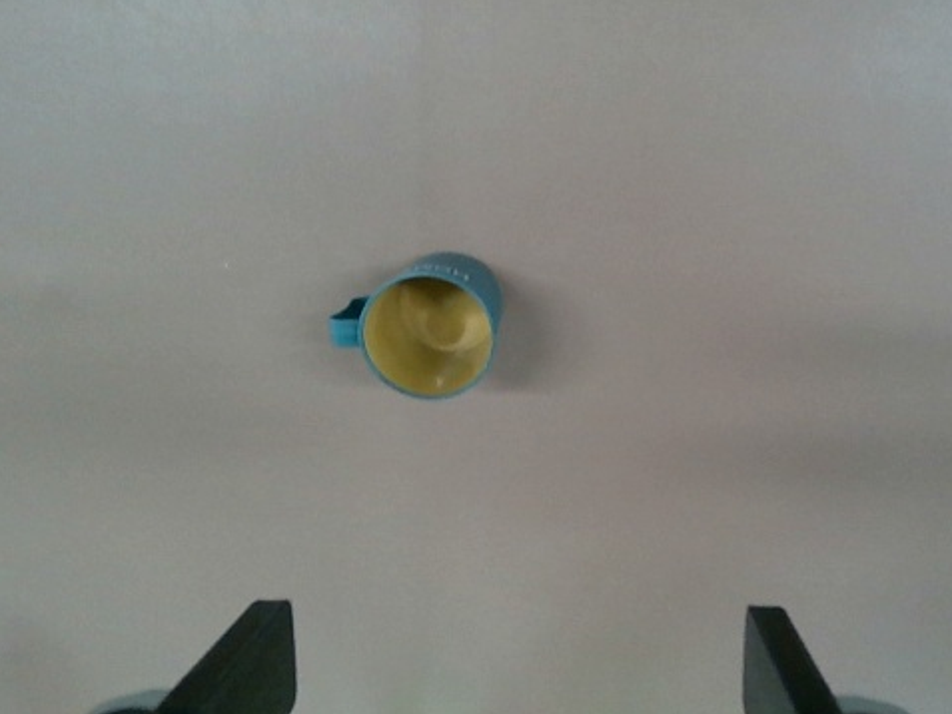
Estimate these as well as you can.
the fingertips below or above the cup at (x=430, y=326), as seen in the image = Below.
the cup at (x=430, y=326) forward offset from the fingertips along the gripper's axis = 40.4 cm.
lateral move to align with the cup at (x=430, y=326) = 9.2 cm to the left.
